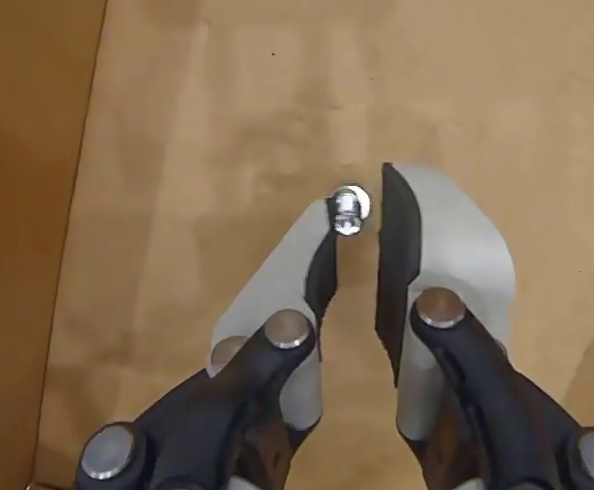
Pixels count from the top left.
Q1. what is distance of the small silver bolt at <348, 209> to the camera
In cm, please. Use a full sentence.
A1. Seen from the camera, the small silver bolt at <348, 209> lies at a depth of 14.2 cm.

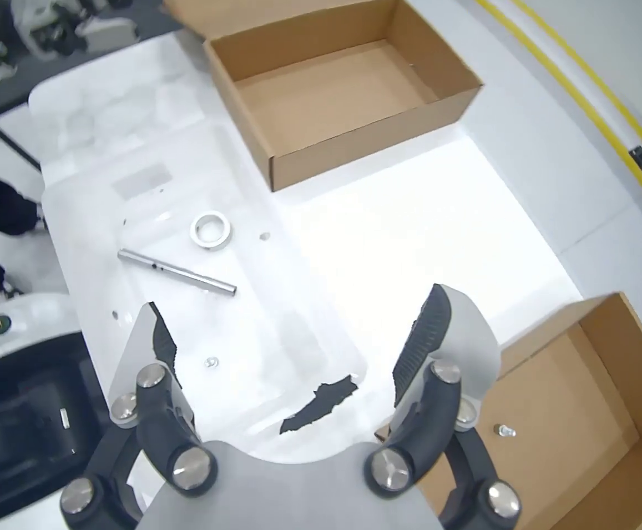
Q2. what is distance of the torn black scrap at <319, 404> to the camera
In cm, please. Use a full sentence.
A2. Seen from the camera, the torn black scrap at <319, 404> lies at a depth of 21.0 cm.

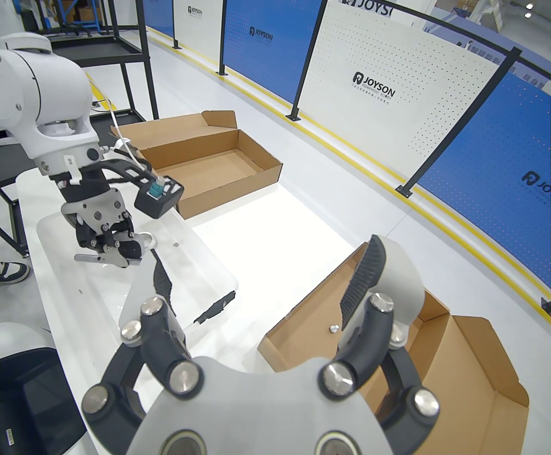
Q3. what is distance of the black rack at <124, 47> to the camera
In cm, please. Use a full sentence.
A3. Seen from the camera, the black rack at <124, 47> lies at a depth of 73.0 cm.

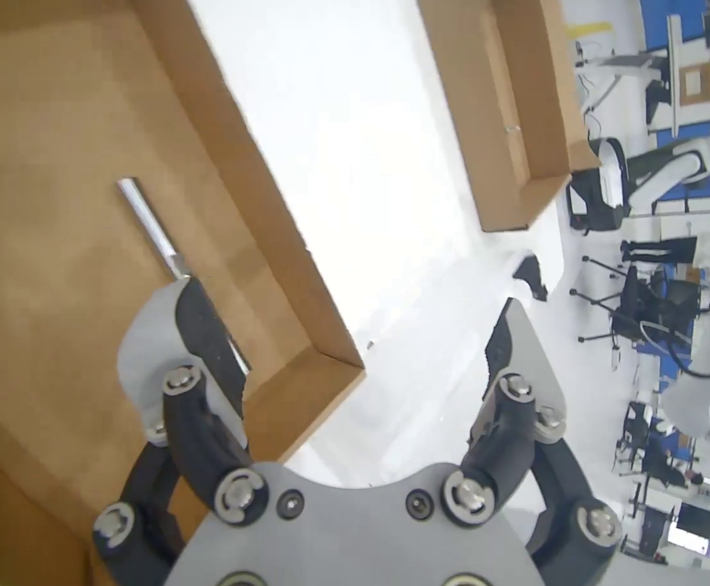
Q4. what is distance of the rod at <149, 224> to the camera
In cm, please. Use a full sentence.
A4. Seen from the camera, the rod at <149, 224> lies at a depth of 19.7 cm.

